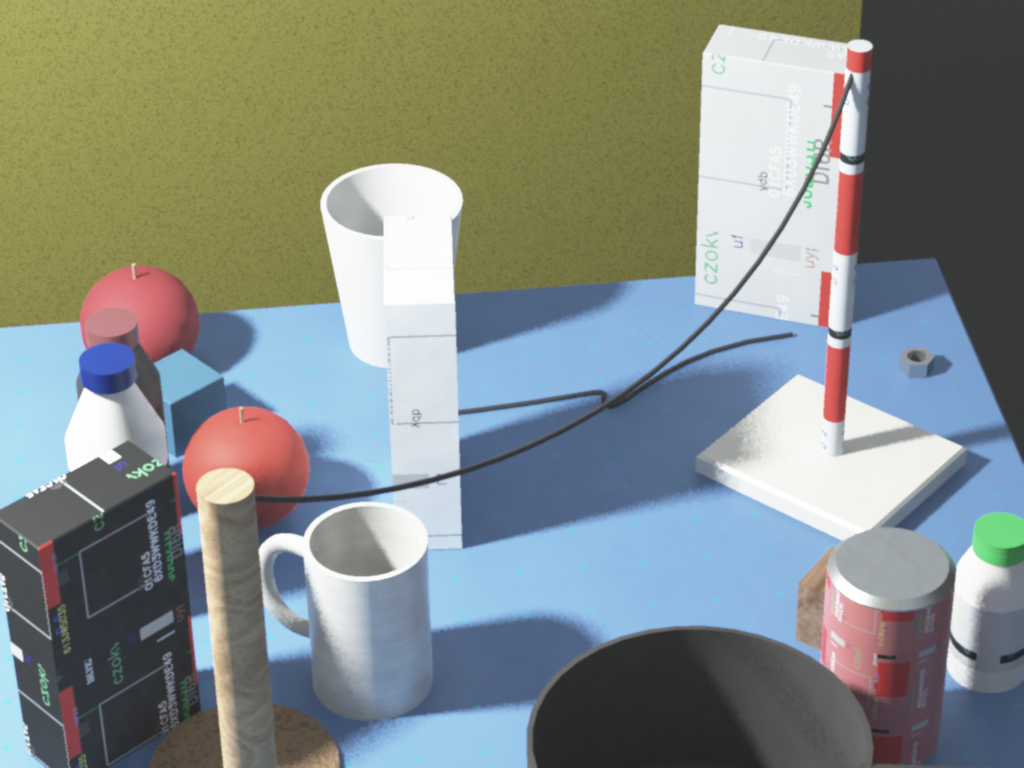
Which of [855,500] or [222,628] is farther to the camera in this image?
[855,500]

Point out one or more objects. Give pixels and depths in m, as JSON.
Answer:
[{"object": "box", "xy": [99, 610], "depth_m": 1.445}]

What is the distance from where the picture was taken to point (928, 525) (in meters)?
1.663

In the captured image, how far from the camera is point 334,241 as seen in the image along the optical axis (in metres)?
1.750

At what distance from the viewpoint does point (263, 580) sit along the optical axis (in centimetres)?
154.6

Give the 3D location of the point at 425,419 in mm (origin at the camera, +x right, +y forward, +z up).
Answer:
(-49, 1593, -20)

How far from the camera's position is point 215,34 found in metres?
2.056

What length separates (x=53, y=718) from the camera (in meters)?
1.468

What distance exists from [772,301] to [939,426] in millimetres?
153

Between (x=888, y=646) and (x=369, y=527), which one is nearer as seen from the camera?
(x=888, y=646)

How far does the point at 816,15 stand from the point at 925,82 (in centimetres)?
167.7

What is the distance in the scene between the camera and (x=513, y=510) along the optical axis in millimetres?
1679

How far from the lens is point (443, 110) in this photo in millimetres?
2116

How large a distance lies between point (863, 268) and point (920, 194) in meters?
1.667

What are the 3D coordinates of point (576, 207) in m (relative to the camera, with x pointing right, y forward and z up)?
(0.050, 2.181, 0.137)

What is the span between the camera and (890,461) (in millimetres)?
1689

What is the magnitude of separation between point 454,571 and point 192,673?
0.186 metres

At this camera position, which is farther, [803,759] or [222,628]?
[803,759]
